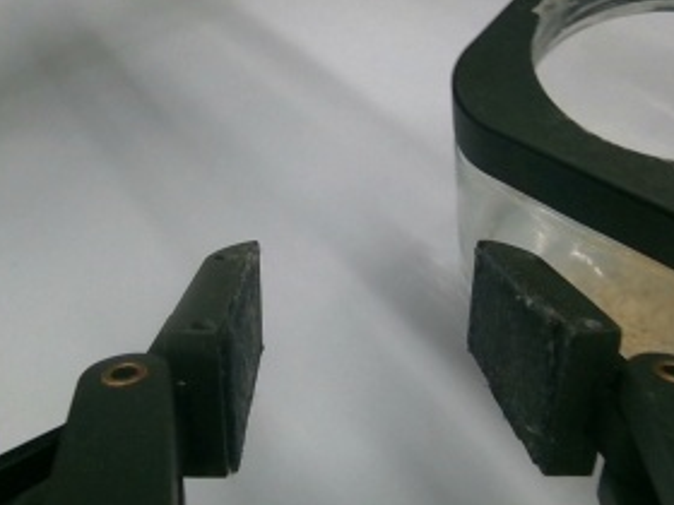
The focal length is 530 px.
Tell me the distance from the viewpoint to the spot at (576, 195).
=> Roughly 95 millimetres.
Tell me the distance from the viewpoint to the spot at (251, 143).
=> Roughly 230 millimetres.
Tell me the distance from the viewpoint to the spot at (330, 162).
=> Roughly 214 millimetres.
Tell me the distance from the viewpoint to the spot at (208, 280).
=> Roughly 89 millimetres.
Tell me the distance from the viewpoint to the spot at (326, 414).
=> Roughly 163 millimetres.
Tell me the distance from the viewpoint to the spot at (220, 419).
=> Roughly 73 millimetres.
